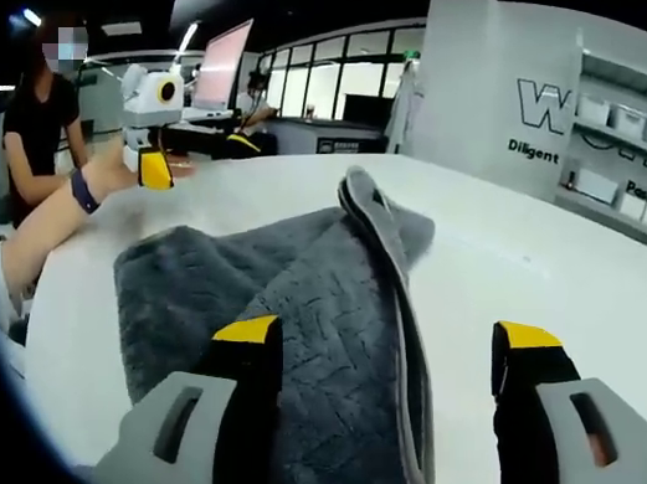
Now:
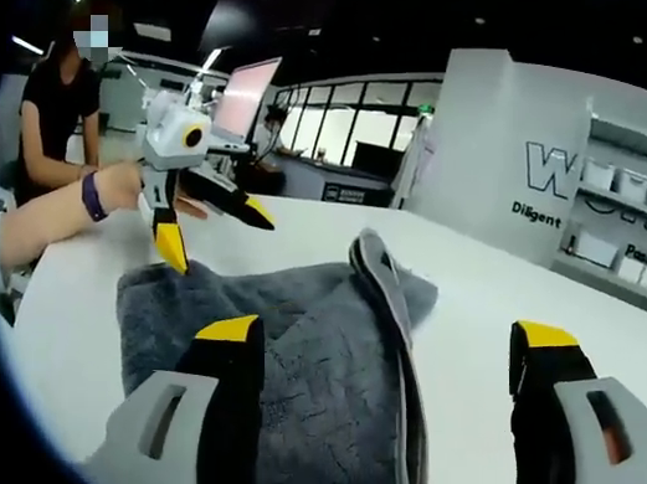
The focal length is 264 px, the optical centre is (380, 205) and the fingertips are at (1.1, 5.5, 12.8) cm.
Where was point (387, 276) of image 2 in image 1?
[379, 213]
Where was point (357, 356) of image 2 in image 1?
[351, 296]
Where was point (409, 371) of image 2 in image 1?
[406, 308]
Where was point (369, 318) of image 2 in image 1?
[362, 255]
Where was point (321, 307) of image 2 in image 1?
[312, 250]
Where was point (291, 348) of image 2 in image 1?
[279, 291]
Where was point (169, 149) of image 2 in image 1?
[146, 106]
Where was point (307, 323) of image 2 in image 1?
[298, 267]
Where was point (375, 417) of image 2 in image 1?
[373, 359]
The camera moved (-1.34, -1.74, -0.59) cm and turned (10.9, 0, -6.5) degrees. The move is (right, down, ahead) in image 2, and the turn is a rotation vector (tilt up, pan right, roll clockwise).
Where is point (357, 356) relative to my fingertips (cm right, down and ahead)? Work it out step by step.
Same point in image 1: (351, 296)
Lens distortion: too large to triangulate
Depth by eye ≈ 17.0 cm
Right of the camera ≈ -1.7 cm
Down from the camera ≈ 11.1 cm
Offset = (right, down, depth) − fingertips = (-1.7, 11.1, 17.0) − (1.1, 5.5, 12.8) = (-2.8, 5.6, 4.2) cm
Between the fingers? no
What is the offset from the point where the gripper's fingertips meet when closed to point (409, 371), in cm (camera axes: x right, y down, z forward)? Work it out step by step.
Same point in image 1: (406, 308)
Lens distortion: too large to triangulate
Depth by eye ≈ 16.5 cm
Right of the camera ≈ 2.1 cm
Down from the camera ≈ 12.2 cm
Offset = (right, down, depth) − fingertips = (2.1, 12.2, 16.5) − (1.1, 5.5, 12.8) = (1.0, 6.7, 3.7) cm
Between the fingers? no
